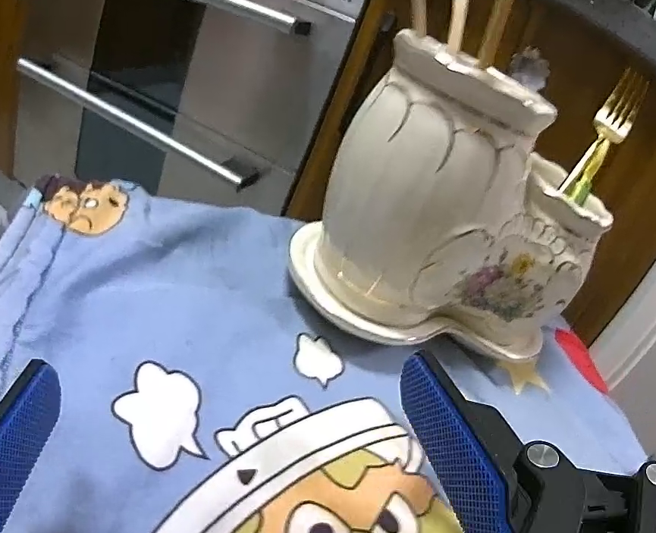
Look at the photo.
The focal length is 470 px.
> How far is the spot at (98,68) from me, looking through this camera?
approx. 62.0 cm
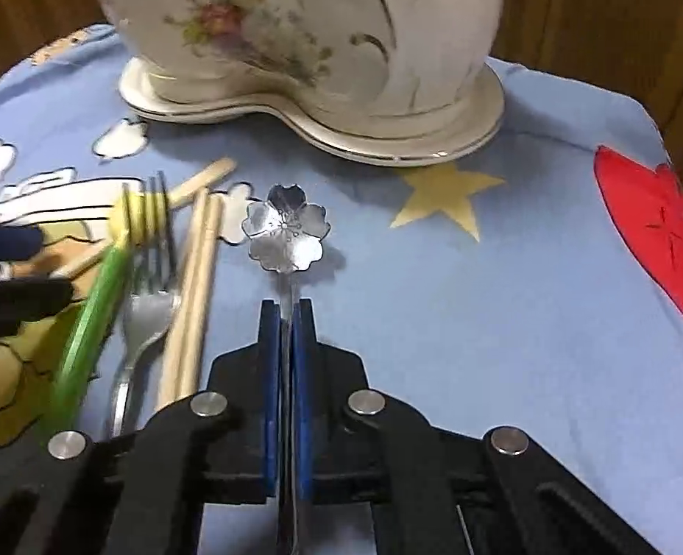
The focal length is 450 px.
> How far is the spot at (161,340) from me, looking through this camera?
approx. 14.4 cm
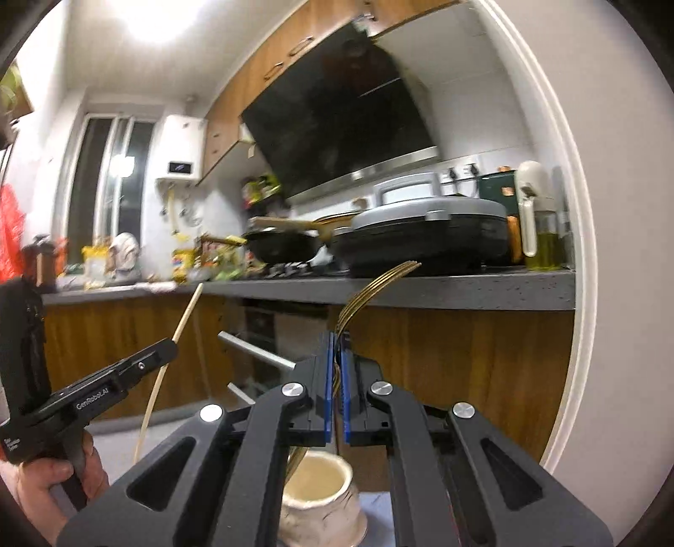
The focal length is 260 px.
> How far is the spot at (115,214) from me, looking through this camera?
approx. 140.3 cm
